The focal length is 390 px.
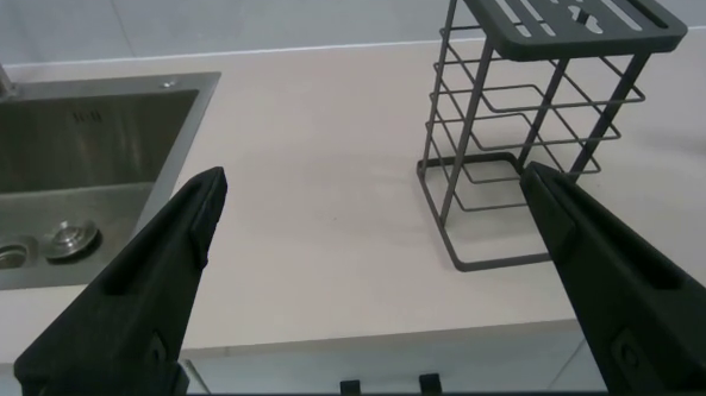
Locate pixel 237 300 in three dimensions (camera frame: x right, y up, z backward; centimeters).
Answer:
(-9.7, -8.6, -31.7)

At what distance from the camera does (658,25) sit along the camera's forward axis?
0.224 meters

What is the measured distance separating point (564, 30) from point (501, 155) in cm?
23.6

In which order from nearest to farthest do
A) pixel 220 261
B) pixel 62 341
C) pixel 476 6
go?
pixel 62 341
pixel 476 6
pixel 220 261

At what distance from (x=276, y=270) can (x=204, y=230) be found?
242 mm

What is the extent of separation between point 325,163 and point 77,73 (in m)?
0.525

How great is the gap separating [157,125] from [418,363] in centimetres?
53.4

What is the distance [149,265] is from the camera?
85mm

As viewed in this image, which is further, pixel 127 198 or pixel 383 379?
pixel 127 198

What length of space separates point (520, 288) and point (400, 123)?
271 mm

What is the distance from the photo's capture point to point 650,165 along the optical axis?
1.431ft

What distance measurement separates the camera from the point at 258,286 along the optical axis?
1.076 ft

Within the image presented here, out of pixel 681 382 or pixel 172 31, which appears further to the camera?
pixel 172 31

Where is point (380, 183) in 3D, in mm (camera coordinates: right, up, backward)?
(29, 15, -422)

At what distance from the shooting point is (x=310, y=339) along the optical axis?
0.957ft

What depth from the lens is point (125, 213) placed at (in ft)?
2.063

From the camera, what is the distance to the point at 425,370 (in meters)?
0.363

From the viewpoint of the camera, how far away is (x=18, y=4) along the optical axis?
0.624 metres

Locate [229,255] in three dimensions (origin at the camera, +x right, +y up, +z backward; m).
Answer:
(-0.115, -0.053, -0.352)

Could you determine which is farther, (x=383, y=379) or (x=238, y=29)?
(x=238, y=29)

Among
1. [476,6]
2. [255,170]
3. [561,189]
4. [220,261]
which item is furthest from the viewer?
[255,170]

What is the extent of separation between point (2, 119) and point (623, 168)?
879 mm

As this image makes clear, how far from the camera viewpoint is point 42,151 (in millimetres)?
627
